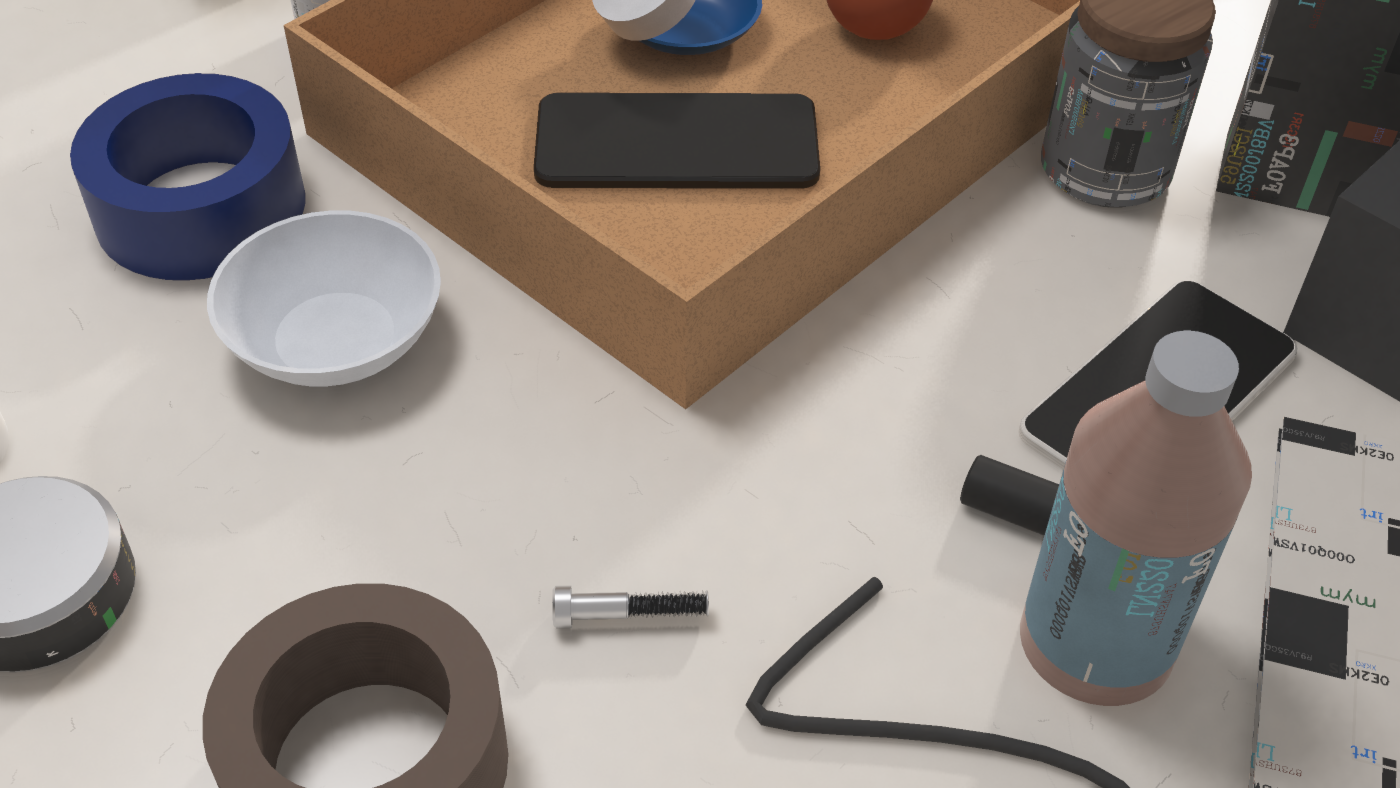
Of the two, the bottle at [1138, 527] and the phone at [676, 140], the one nearest the camera is the bottle.
In the comparison between the spot at pixel [1250, 307] and the bolt at [621, 605], the closer to the camera is the bolt at [621, 605].
Measured from the camera, the jar at [1126, 97] is 0.843m away.
The distance between the lens and the spot at pixel [1014, 78] is 0.883m.
